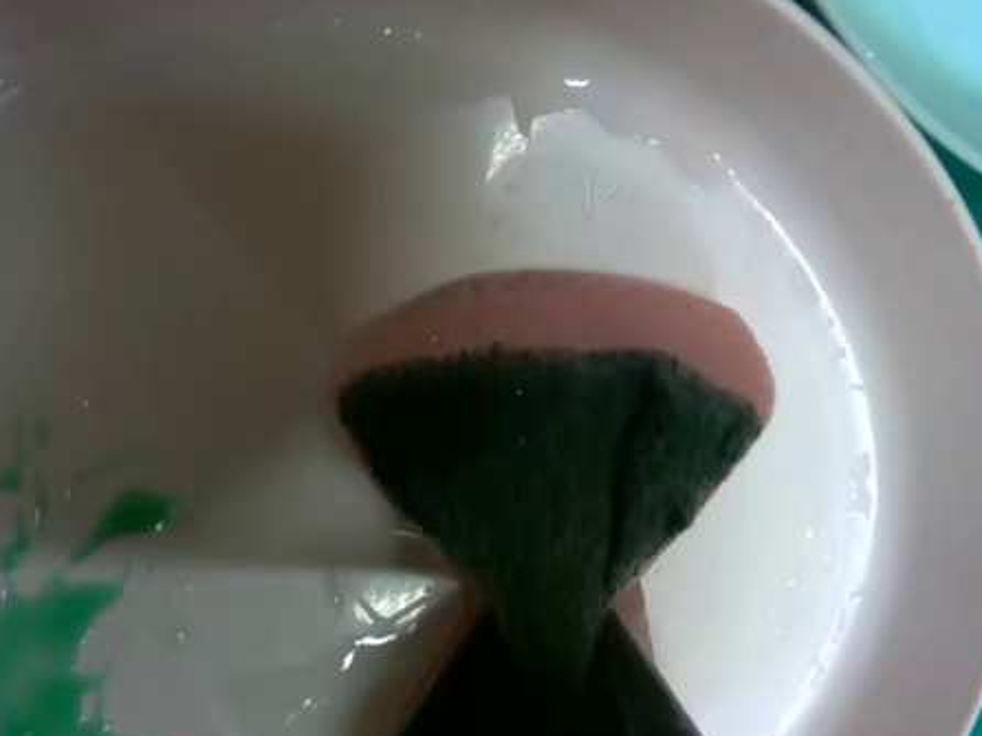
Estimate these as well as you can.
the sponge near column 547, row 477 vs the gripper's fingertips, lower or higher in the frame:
higher
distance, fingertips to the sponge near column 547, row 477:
0.030 metres
